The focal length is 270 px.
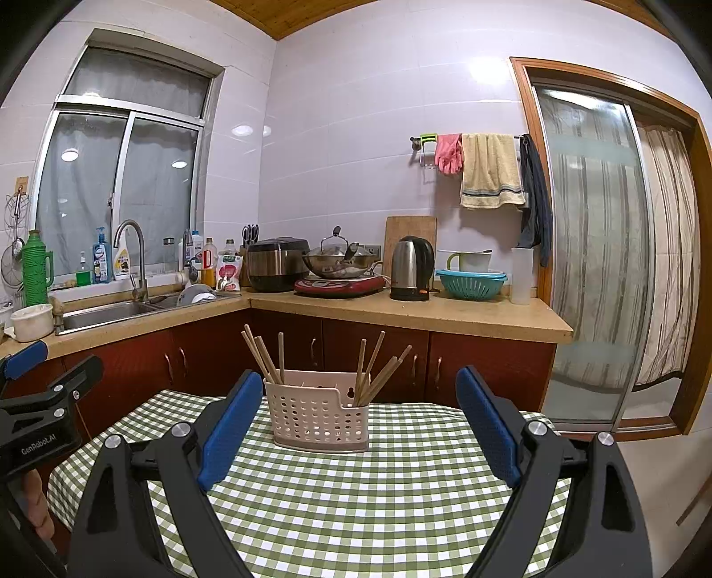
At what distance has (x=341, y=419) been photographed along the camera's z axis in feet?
1.476

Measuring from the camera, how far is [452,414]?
595mm

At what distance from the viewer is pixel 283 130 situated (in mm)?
1594

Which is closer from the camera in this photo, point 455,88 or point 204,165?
point 455,88

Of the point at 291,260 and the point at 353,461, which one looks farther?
the point at 291,260

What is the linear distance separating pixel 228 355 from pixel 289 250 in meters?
0.539

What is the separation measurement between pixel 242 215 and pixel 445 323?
1.523 meters

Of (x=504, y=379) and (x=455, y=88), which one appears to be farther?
(x=455, y=88)

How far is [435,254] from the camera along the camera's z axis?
126.9 centimetres

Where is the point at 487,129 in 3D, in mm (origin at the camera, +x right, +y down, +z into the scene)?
(637, -846, 1047)

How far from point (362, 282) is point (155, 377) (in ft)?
2.792

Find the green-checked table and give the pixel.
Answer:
(401, 489)

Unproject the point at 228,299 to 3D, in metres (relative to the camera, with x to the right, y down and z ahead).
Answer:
(-0.541, -0.001, 1.047)

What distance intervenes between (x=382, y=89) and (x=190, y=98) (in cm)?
132.5

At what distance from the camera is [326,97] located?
1.406m

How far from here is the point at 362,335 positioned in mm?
865

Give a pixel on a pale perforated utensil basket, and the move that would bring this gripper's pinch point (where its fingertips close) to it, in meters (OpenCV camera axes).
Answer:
(318, 411), offset (-0.070, 0.160, 0.317)

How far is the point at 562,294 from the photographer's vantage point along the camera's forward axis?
3.983ft

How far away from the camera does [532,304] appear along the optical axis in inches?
35.47
